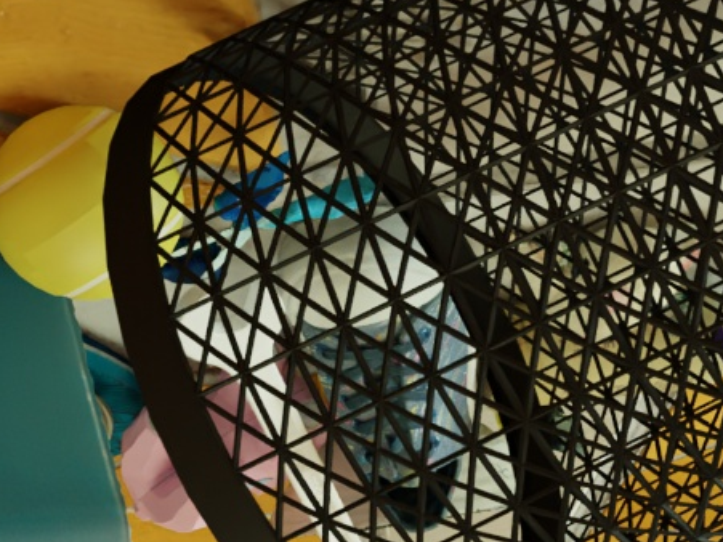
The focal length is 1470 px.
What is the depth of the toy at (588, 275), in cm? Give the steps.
Edges: (501, 295), (701, 257)
True span across the line of sight ≈ 9.6 cm
Span in the image = √((701 - 501)² + (295 - 257)²) = 204 px
Distance from the camera = focal length · true span / span in the image = 1470 · 9.6 / 204 = 69.2 cm
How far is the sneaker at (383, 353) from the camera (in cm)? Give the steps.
Edges: (339, 231), (436, 525)
True span across the line of sight ≈ 14.7 cm
Span in the image = √((436 - 339)² + (525 - 231)²) = 310 px
Distance from the camera = focal length · true span / span in the image = 1470 · 14.7 / 310 = 69.7 cm
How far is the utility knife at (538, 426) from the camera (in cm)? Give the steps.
Edges: (503, 433), (581, 425)
True span across the line of sight ≈ 4.4 cm
Span in the image = √((581 - 503)² + (433 - 425)²) = 78 px
Distance from the camera = focal length · true span / span in the image = 1470 · 4.4 / 78 = 82.9 cm
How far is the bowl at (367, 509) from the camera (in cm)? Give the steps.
Edges: (279, 488), (514, 489)
True span across the line of sight ≈ 14.0 cm
Span in the image = √((514 - 279)² + (489 - 488)²) = 235 px
Distance from the camera = focal length · true span / span in the image = 1470 · 14.0 / 235 = 87.6 cm
